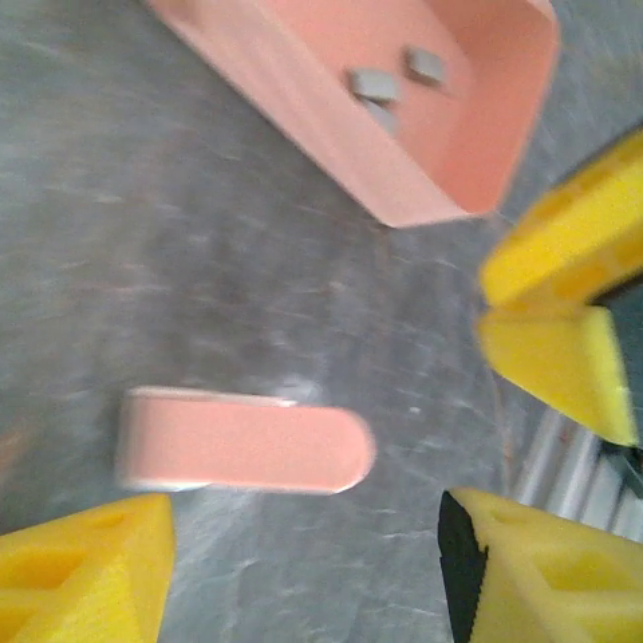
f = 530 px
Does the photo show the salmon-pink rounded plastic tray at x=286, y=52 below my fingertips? No.
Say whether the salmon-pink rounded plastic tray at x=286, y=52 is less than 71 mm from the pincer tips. No.
